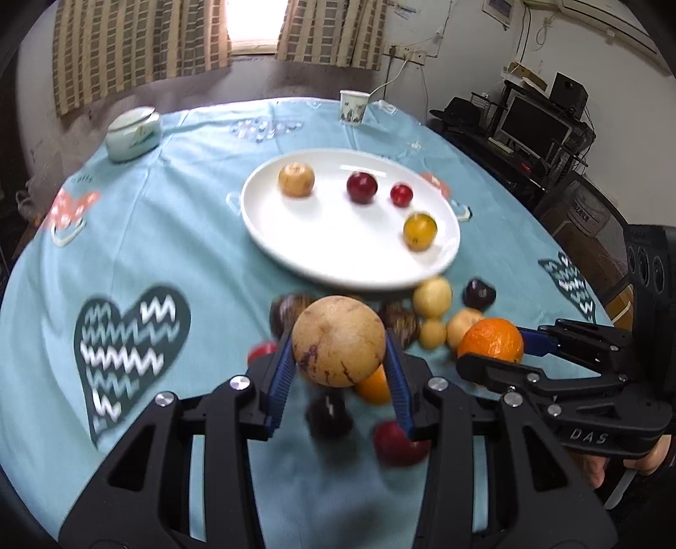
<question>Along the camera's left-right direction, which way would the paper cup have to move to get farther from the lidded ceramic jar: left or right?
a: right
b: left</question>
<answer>a</answer>
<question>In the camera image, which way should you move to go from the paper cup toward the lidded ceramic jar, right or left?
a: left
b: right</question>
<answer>a</answer>
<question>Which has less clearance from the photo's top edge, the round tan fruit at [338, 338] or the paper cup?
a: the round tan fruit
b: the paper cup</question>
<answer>b</answer>
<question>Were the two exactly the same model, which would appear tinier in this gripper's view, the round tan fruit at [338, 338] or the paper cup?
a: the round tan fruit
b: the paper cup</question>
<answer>b</answer>
